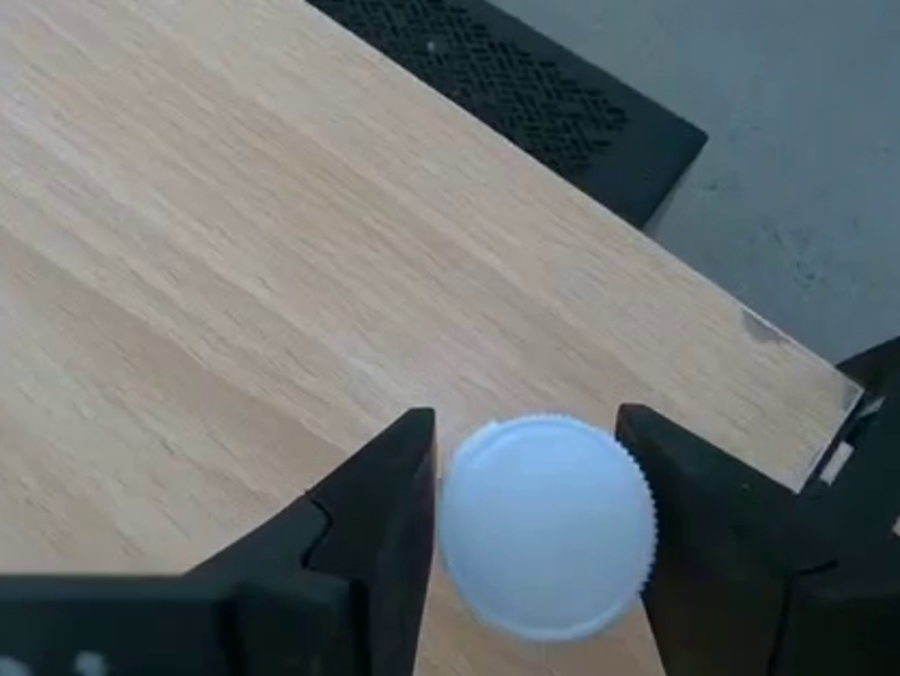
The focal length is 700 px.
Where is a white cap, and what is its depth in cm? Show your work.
Location: (545, 511)
Endpoints: (546, 416), (546, 640)
Size in pixels = 640 − 416 = 224 px
Actual size ≈ 2.5 cm
Distance from the camera = focal length × actual size ÷ size in pixels = 700 × 2.5 ÷ 224 = 7.8 cm
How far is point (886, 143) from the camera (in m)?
1.284
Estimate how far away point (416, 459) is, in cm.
8.6
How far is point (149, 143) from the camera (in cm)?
17.0
